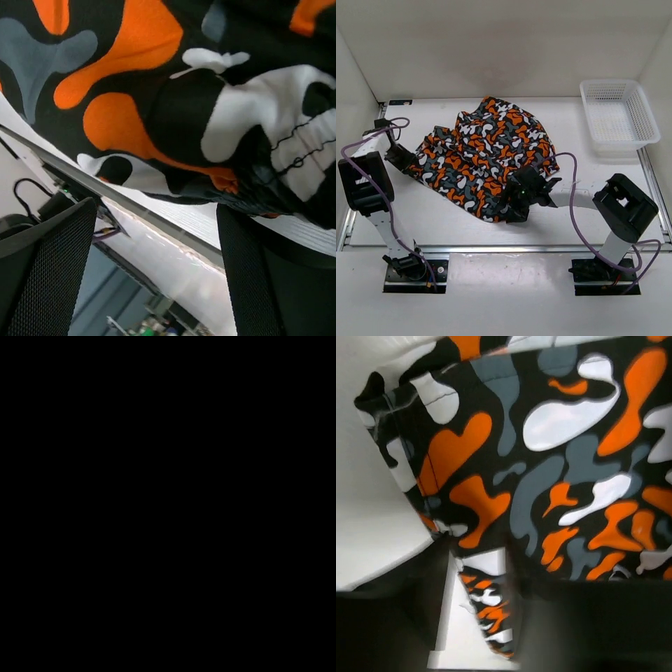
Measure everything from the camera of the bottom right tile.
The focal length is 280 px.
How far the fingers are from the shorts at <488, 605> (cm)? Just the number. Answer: 10
